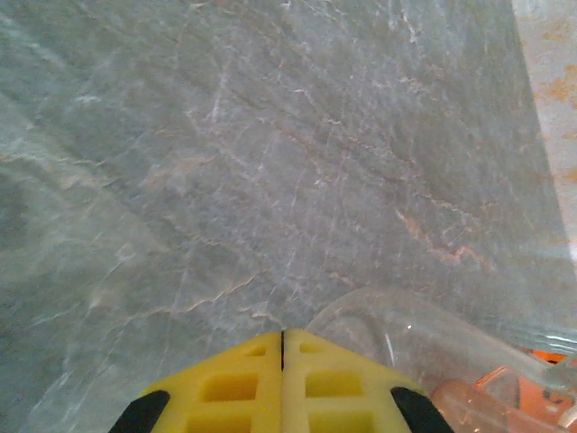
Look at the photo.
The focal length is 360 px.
Roughly how far is the surface at x=422, y=218 from the surface at x=298, y=221 in the actual scene? (in centimeters) Digits only. -> 11.6
Camera-wise, the surface at x=561, y=78 or the surface at x=63, y=126, which is closer? -> surface at x=63, y=126
The surface at x=298, y=221 — depth? (in centimeters) Digits only. -> 16.0
